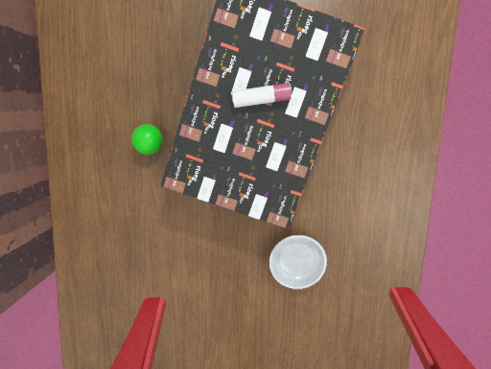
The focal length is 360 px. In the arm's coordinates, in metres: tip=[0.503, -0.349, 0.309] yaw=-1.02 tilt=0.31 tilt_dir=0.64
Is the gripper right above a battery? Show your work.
Battery: pixel (262, 95)
Going straight down, the gripper lands at: (261, 168)
Offset right in the picture: about 0.004 m
Offset up in the picture: about 0.083 m
Picture right, in the arm's axes = (cos(yaw), sin(yaw)) = (cos(-1.02), sin(-1.02)) = (0.523, -0.852)
Picture up, in the arm's axes = (-sin(yaw), cos(yaw)) = (0.852, 0.523)
Move = offset right * picture right + offset up * picture up = 0.004 * (0.523, -0.852) + 0.083 * (0.852, 0.523) = (0.073, 0.040) m
Goal = tip + move = (0.503, -0.349) + (0.073, 0.040) = (0.576, -0.309) m
Distance to move = sqrt(0.073^2 + 0.040^2) = 0.083 m
Lined up (within 0.02 m)? 0.083 >= 0.02, so no
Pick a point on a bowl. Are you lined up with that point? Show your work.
Bowl: pixel (297, 261)
Going straight down, the gripper lands at: (261, 168)
Offset right in the picture: about 0.051 m
Offset up in the picture: about -0.152 m
Picture right, in the arm's axes = (cos(yaw), sin(yaw)) = (cos(-1.02), sin(-1.02)) = (0.523, -0.852)
Picture up, in the arm's axes = (-sin(yaw), cos(yaw)) = (0.852, 0.523)
Move = offset right * picture right + offset up * picture up = 0.051 * (0.523, -0.852) + (-0.152) * (0.852, 0.523) = (-0.103, -0.123) m
Goal = tip + move = (0.503, -0.349) + (-0.103, -0.123) = (0.400, -0.472) m
Distance to move = sqrt((-0.103)^2 + (-0.123)^2) = 0.160 m
Lined up (within 0.02 m)? 0.160 >= 0.02, so no
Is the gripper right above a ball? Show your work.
Ball: pixel (147, 139)
Going straight down, the gripper lands at: (261, 168)
Offset right in the picture: about -0.144 m
Offset up in the picture: about 0.037 m
Picture right, in the arm's axes = (cos(yaw), sin(yaw)) = (cos(-1.02), sin(-1.02)) = (0.523, -0.852)
Picture up, in the arm's axes = (-sin(yaw), cos(yaw)) = (0.852, 0.523)
Move = offset right * picture right + offset up * picture up = -0.144 * (0.523, -0.852) + 0.037 * (0.852, 0.523) = (-0.044, 0.142) m
Goal = tip + move = (0.503, -0.349) + (-0.044, 0.142) = (0.459, -0.207) m
Distance to move = sqrt((-0.044)^2 + 0.142^2) = 0.149 m
Lined up (within 0.02 m)? 0.149 >= 0.02, so no
